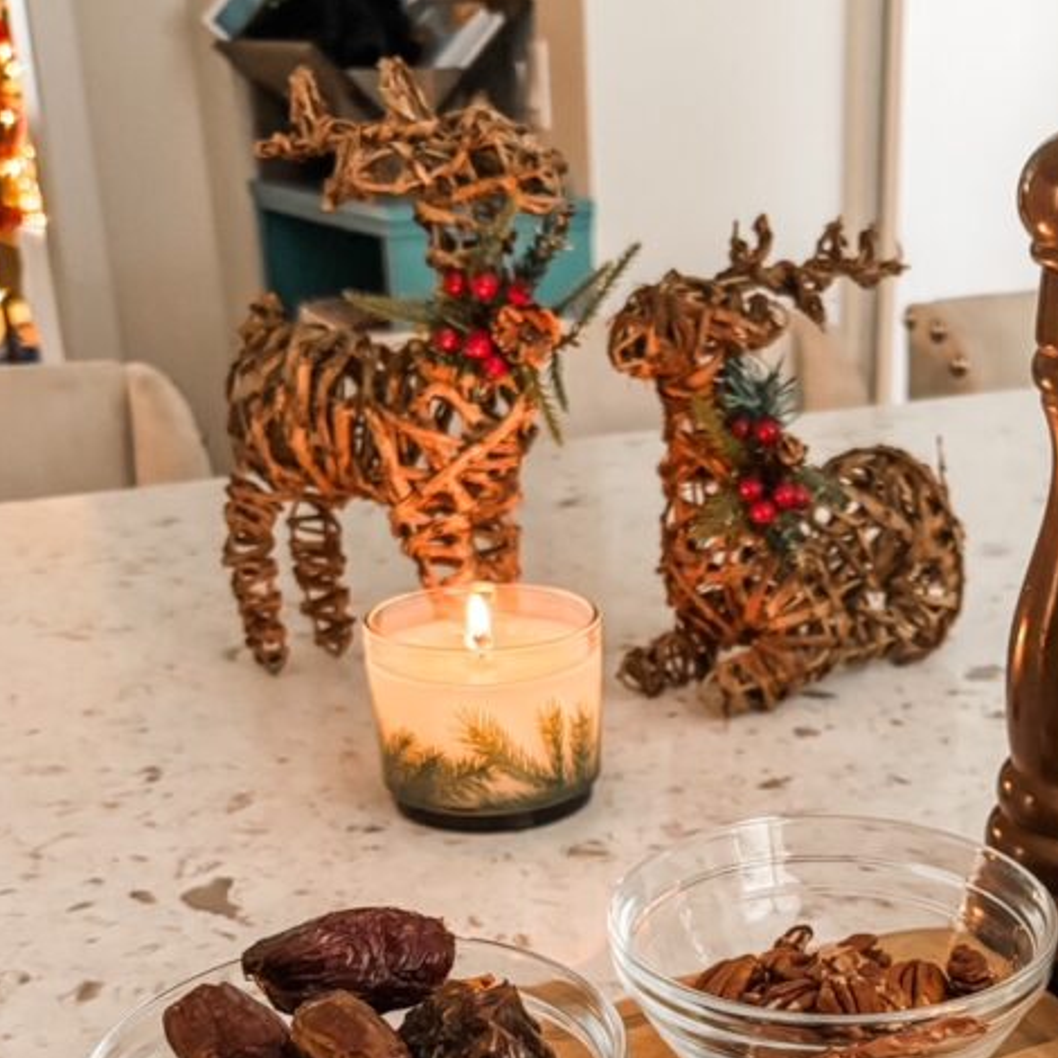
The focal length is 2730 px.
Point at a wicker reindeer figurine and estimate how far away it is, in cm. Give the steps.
Location: (415, 386)
Opposite edges: (278, 667), (480, 106)
Size in pixels = sqrt((480 - 278)**2 + (667 - 106)**2) = 596 px
Actual size ~ 22.7 cm
Depth = focal length * actual size / size in pixels = 2730 * 22.7 / 596 = 104.0 cm
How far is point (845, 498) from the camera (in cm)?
111.3
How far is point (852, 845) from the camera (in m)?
0.904
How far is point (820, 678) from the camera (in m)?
1.179
